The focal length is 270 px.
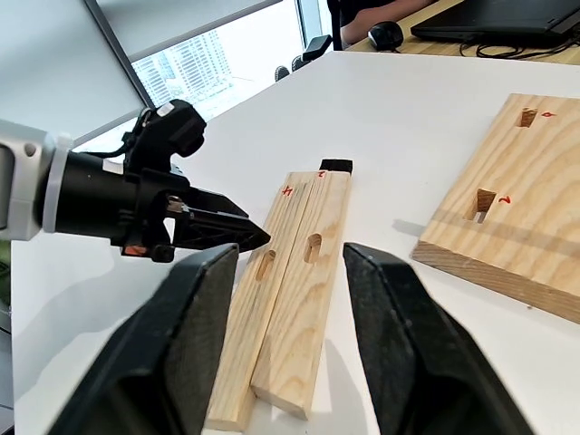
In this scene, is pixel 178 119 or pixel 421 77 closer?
pixel 178 119

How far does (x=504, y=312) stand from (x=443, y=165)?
16.1cm

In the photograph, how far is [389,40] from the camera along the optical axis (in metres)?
0.560

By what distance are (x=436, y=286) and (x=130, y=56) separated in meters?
1.493

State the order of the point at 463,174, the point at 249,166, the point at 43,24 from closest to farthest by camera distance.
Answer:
the point at 463,174
the point at 249,166
the point at 43,24

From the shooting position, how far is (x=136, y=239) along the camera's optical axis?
0.589ft

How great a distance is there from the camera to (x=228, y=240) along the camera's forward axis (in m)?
0.204

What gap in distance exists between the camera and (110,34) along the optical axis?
1.087 meters

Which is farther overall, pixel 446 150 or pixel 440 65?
pixel 440 65

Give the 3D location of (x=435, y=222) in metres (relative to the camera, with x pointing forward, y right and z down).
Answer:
(0.204, 0.108, -0.008)

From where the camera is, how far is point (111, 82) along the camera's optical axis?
1.157 metres

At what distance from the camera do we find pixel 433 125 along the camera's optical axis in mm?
332

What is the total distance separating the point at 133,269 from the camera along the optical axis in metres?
0.291

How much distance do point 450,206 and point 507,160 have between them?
7.1 centimetres

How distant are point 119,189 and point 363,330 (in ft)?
0.540

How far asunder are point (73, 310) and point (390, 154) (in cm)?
36.9

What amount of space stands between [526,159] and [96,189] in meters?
0.315

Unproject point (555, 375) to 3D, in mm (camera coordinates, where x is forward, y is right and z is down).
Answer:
(145, 143, 76)

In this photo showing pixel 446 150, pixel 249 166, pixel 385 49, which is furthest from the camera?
pixel 385 49

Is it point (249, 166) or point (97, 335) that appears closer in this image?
point (97, 335)

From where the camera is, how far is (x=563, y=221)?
179mm

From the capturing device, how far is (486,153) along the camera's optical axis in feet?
0.788

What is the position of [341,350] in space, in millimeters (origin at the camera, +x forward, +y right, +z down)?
(181, 34, 76)
